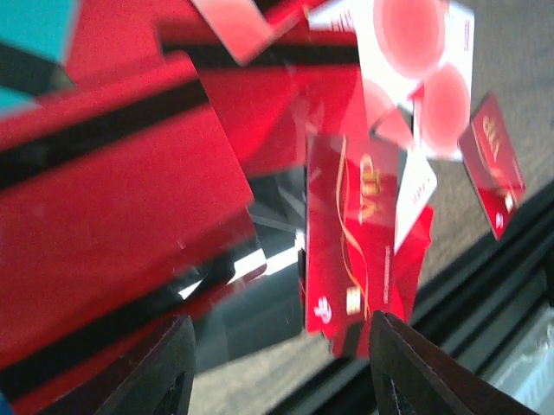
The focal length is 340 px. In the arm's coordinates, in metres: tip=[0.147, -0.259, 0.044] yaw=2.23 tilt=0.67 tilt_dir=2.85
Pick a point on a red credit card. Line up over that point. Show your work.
Red credit card: pixel (486, 144)
Spot straight below the gripper: (230, 299)
Gap right in the image ≈ 0.180 m
Gap up in the image ≈ 0.067 m
Image right, in the arm's axes = (cos(yaw), sin(yaw)) = (cos(2.23), sin(2.23)) = (-0.612, 0.790)
Image up, in the arm's axes = (-sin(yaw), cos(yaw)) = (-0.790, -0.612)
Move = gap right × image right + gap up × image up = 0.180 × (-0.612, 0.790) + 0.067 × (-0.790, -0.612) = (-0.163, 0.101) m
Goal = tip + move = (0.147, -0.259) + (-0.163, 0.101) = (-0.016, -0.158) m
Length of the move = √((-0.163)² + 0.101²) = 0.192 m
Lined up before the move (within 0.02 m)? 0.192 ≥ 0.02, so no
